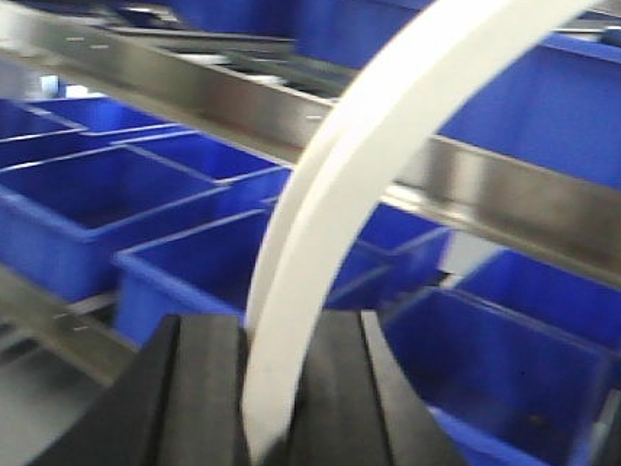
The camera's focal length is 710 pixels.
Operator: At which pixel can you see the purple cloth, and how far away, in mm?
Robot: I can't find the purple cloth in this picture.
Operator: If you stretched a string from the curved white PVC pipe at 430,37 straight to point 572,349, how long would it be? Answer in a sentence.
Robot: The curved white PVC pipe at 430,37 and point 572,349 are 1237 mm apart.
Operator: So how far is point 523,60 from point 295,66? Answer in a sentence.
Robot: Point 523,60 and point 295,66 sit about 527 mm from each other.
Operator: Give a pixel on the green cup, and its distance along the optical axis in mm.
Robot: I don't see a green cup.
